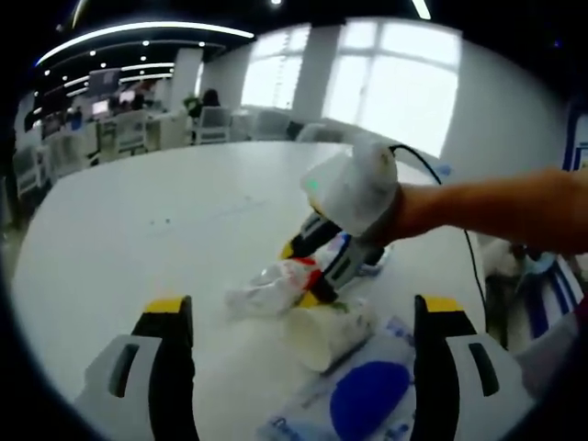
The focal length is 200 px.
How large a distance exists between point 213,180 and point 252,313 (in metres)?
0.407

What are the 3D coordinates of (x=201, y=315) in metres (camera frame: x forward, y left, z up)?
(0.187, 0.119, -0.118)

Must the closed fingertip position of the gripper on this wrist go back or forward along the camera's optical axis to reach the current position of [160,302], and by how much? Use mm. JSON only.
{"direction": "back", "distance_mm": 50}

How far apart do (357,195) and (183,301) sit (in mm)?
131

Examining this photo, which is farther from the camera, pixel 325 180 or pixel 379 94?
pixel 379 94

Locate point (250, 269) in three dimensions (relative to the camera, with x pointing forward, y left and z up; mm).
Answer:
(271, 76, -78)

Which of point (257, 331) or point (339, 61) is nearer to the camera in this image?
point (257, 331)

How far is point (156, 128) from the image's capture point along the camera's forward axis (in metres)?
2.023

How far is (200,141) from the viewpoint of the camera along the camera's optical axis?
2.161 metres

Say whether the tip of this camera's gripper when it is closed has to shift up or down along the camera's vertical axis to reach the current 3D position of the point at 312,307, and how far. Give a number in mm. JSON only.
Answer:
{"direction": "down", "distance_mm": 44}

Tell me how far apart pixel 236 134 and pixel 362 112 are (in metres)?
1.771

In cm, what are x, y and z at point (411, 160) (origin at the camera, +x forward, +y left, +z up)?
(201.3, -130.3, 66.8)

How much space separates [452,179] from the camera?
1.710m

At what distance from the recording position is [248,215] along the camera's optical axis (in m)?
0.389

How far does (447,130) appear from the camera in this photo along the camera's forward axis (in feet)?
5.166

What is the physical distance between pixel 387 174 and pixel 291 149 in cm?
94.3

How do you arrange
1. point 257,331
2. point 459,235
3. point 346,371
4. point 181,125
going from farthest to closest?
point 181,125
point 459,235
point 257,331
point 346,371

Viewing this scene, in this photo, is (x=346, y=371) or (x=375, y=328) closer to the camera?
(x=346, y=371)

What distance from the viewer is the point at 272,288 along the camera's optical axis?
0.206 metres

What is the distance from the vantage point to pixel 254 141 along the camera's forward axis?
2.289m

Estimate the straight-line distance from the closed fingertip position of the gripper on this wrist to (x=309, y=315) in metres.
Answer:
0.056

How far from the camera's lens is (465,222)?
0.154 m

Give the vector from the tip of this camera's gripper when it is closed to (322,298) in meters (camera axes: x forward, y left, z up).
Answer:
(0.069, -0.024, -0.036)

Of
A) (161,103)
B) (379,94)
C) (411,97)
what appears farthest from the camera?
(161,103)

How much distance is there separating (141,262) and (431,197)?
388 mm

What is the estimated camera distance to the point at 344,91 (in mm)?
2292

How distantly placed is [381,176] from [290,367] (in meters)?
0.200
